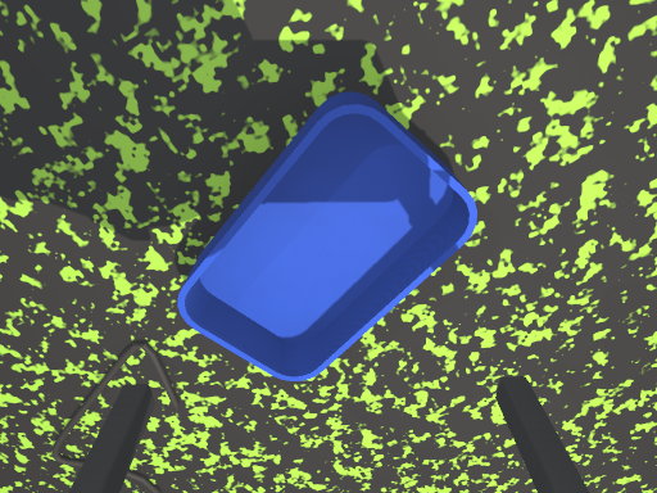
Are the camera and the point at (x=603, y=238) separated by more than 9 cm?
yes

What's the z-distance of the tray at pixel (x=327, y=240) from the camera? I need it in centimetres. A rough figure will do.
Looks like 19 cm.

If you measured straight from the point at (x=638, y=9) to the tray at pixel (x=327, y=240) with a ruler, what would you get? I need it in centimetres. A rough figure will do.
Estimated: 14 cm.

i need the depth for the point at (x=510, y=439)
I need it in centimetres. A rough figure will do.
Depth: 26 cm.

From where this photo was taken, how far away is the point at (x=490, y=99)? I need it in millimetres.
Somewhere near 168 mm.

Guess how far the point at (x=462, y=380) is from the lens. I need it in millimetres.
It's about 238 mm away.

